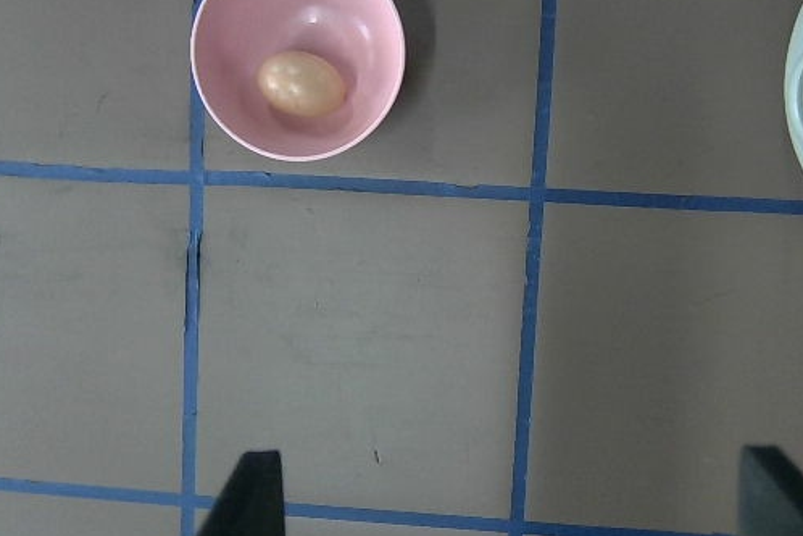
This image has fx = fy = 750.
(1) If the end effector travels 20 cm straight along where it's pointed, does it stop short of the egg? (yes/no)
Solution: yes
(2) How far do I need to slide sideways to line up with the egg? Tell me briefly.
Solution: It's 10.9 cm left.
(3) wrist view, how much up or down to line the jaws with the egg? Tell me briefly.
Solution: Roughly 9.8 cm up.
